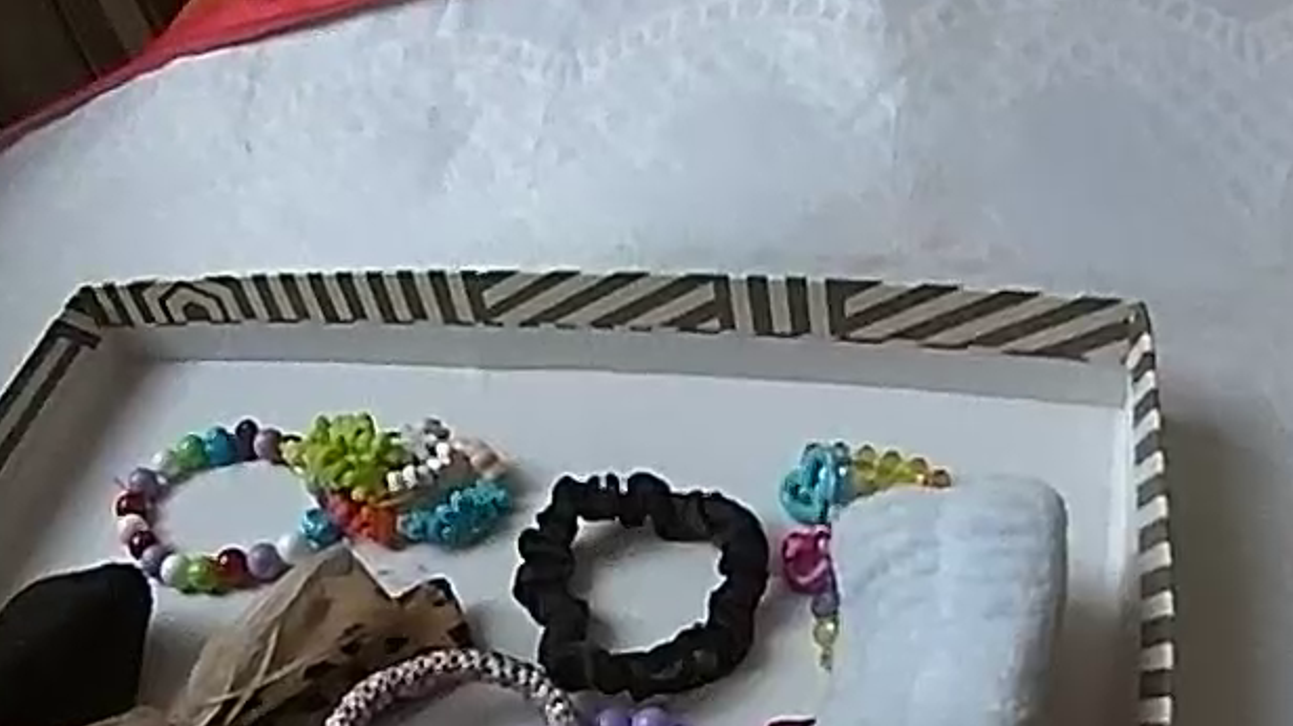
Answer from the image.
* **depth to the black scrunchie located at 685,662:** 11.4 in
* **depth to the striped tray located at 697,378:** 14.0 in
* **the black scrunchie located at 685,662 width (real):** 2.4 in
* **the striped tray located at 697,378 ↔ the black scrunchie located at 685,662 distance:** 3.9 in
